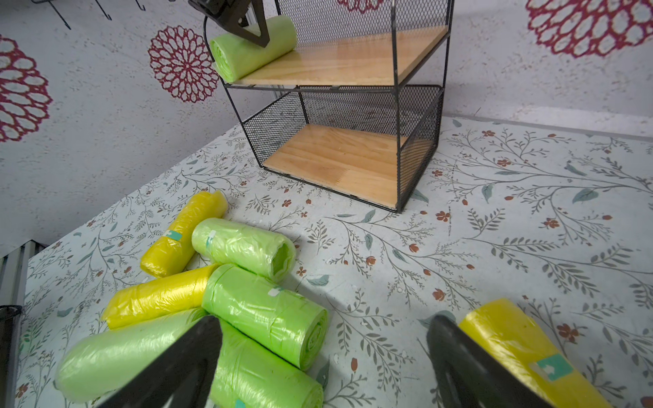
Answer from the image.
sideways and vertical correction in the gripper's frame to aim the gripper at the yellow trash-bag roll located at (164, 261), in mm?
Left: 216 mm / down: 117 mm
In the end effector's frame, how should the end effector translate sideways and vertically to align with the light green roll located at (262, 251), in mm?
Left: 73 mm / down: 79 mm
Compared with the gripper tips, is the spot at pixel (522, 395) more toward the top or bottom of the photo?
Bottom
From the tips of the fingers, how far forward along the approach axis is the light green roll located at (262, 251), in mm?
Approximately 147 mm
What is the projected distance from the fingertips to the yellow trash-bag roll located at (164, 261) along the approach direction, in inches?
Approximately 6.9 in
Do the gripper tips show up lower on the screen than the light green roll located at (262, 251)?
Yes
